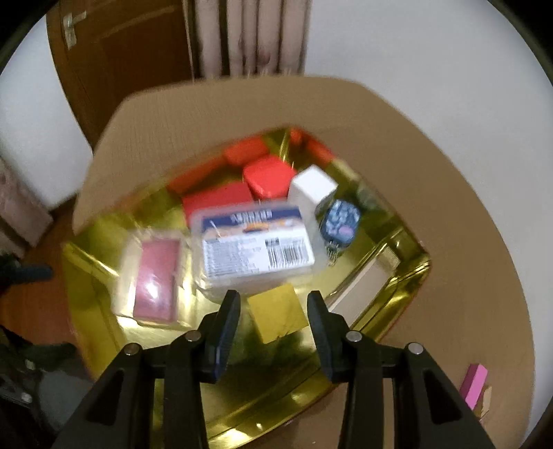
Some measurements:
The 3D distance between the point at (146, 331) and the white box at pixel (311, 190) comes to 7.5 inches.
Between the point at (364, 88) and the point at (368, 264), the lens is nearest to the point at (368, 264).
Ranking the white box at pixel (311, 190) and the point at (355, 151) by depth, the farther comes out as the point at (355, 151).
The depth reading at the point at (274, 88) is 14.9 inches.
